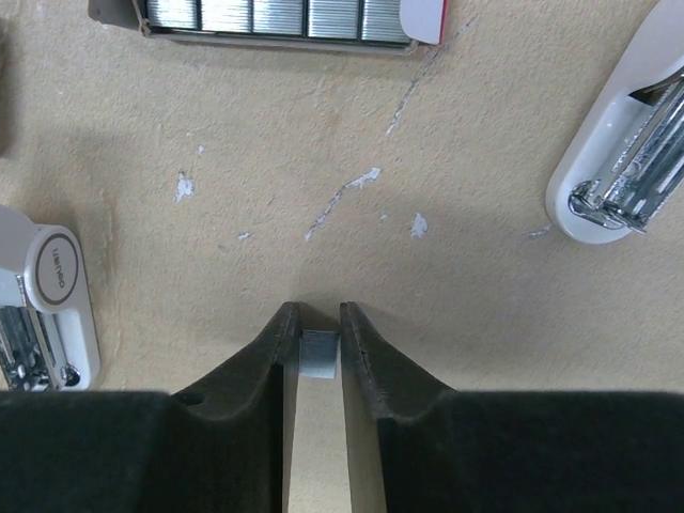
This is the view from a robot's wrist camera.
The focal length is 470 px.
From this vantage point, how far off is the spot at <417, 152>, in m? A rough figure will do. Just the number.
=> 0.13
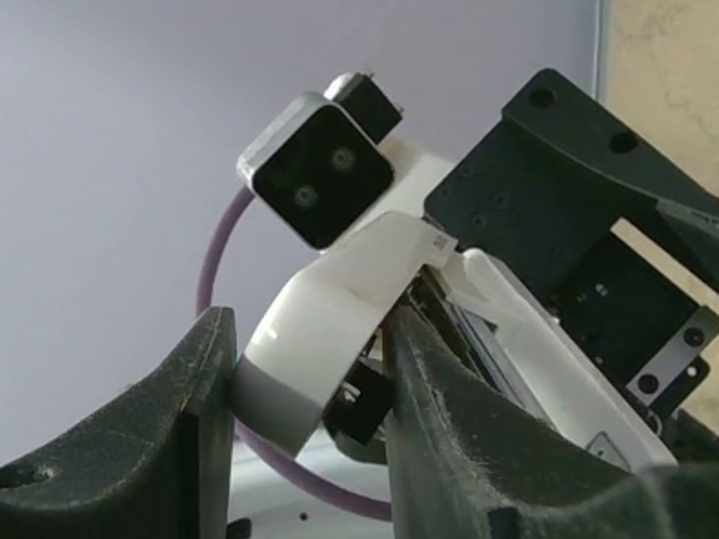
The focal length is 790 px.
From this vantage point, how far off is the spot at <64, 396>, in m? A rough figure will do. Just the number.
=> 0.81
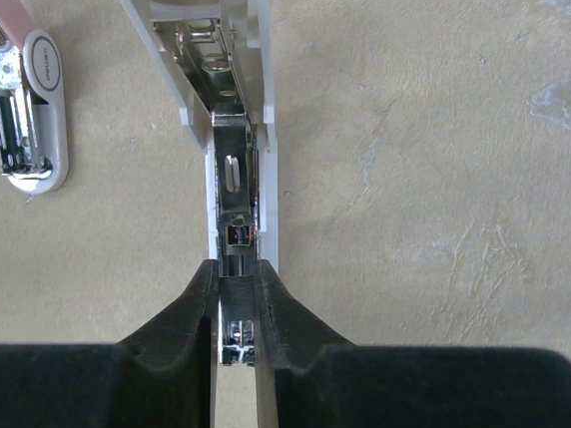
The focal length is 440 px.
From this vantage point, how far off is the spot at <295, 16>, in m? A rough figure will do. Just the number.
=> 0.18
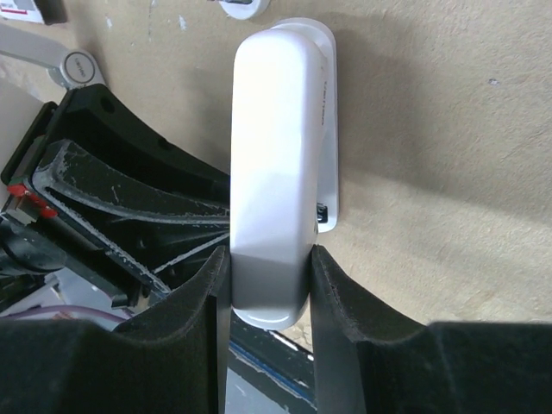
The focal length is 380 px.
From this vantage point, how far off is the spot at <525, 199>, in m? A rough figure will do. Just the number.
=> 0.14
